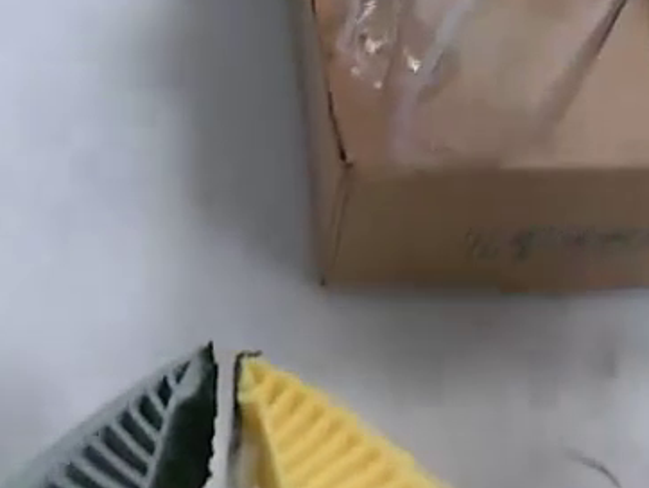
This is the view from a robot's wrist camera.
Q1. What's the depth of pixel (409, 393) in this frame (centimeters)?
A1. Pixel (409, 393) appears at a camera distance of 20.5 centimeters.

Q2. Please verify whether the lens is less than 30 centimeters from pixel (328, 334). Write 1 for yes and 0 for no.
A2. 1

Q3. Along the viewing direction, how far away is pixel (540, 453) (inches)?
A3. From where the picture was taken, pixel (540, 453) is about 7.9 inches away.

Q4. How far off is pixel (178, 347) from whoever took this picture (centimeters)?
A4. From the lens, pixel (178, 347) is about 20.5 centimeters away.

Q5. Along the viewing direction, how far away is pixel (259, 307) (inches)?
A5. From where the picture was taken, pixel (259, 307) is about 8.4 inches away.

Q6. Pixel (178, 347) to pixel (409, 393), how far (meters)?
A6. Going straight from pixel (178, 347) to pixel (409, 393) covers 0.059 meters.

